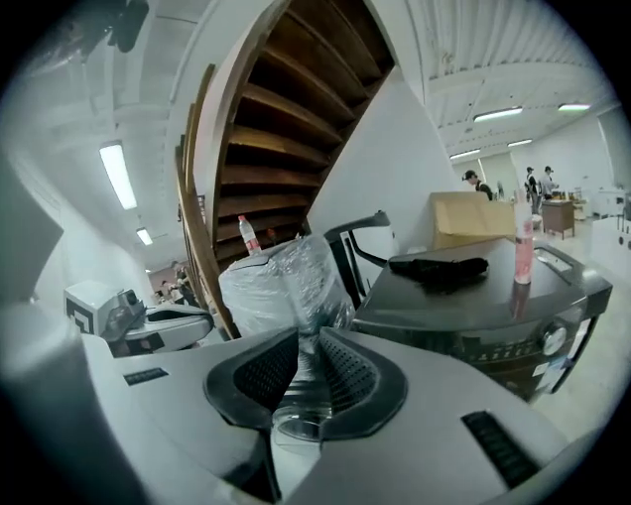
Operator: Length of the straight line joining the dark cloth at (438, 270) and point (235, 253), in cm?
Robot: About 163.1 cm.
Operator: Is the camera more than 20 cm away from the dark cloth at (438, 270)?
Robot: Yes.
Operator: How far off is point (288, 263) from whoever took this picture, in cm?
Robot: About 62.7 cm.
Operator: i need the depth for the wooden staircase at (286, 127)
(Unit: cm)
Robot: About 93.3 cm.
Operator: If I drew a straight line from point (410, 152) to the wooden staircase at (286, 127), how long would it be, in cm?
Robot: About 116.6 cm.
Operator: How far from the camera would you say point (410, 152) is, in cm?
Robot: About 116.5 cm.
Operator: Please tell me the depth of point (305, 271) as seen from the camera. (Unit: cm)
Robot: About 66.8 cm.
